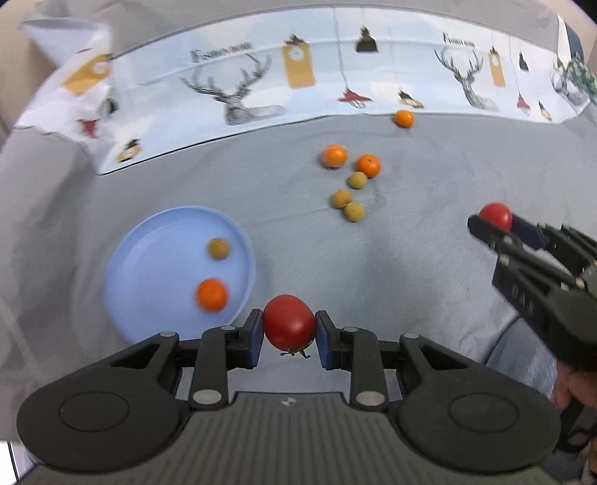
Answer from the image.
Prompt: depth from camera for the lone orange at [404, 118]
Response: It's 45.6 centimetres away.

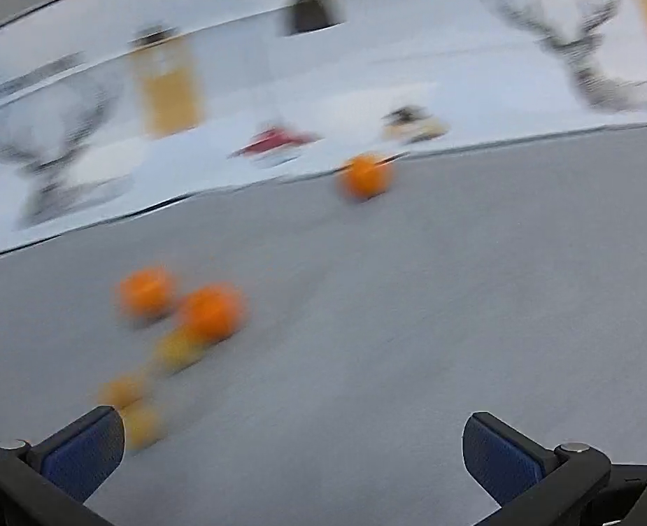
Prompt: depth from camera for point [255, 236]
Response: It's 40.8 centimetres away.

